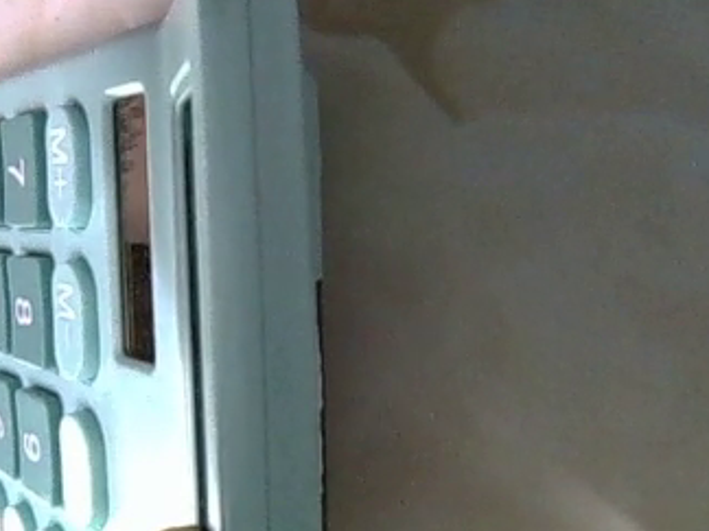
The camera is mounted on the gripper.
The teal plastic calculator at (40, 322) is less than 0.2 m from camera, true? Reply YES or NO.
YES

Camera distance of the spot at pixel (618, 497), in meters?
0.105 m

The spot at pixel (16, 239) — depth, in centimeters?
13.7 cm

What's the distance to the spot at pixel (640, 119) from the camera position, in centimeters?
9.8 cm

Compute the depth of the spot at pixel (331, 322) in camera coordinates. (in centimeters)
12.8 cm

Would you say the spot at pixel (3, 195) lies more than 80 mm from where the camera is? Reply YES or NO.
YES

